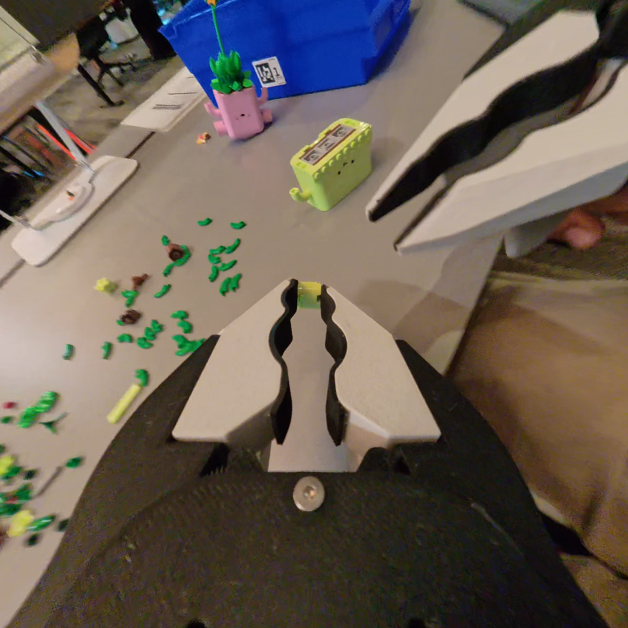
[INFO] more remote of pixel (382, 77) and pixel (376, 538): pixel (382, 77)
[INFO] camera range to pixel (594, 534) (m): 0.150
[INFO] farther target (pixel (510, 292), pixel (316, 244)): pixel (316, 244)
